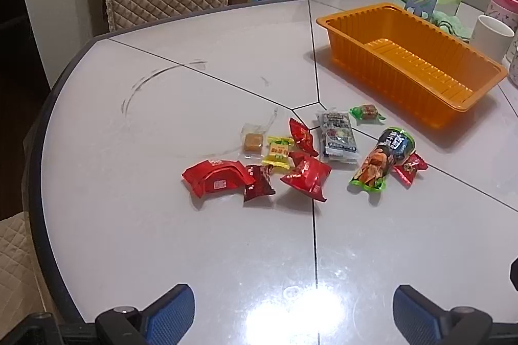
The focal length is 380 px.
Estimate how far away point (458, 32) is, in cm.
71.8
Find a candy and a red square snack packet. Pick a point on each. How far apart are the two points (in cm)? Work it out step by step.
Candy: pixel (308, 177), depth ≈ 39.7 cm
Red square snack packet: pixel (205, 177), depth ≈ 39.0 cm
Offset in the image plane ≈ 10.6 cm
Depth offset = 39.7 - 39.0 = 0.7 cm
Total distance = √(offset in the image plane² + depth offset²) = √(10.6² + 0.7²) = 10.6 cm
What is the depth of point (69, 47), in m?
1.282
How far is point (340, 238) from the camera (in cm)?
39.4
